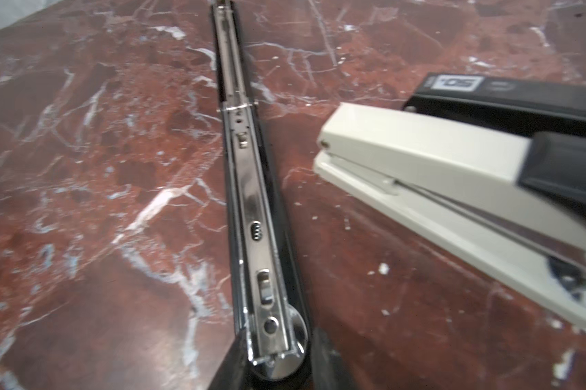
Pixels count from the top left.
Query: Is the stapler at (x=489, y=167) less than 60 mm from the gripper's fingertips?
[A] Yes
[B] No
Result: B
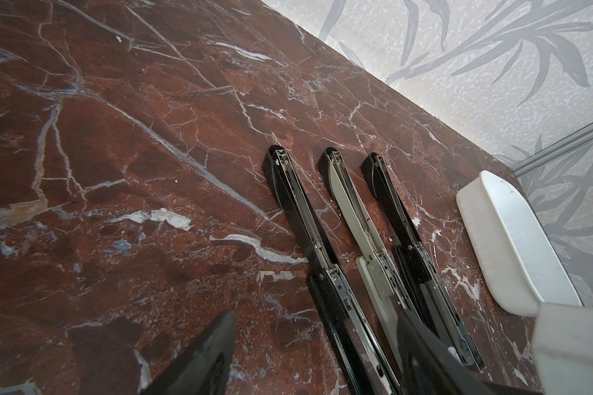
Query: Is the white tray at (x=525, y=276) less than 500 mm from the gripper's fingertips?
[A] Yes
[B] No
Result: A
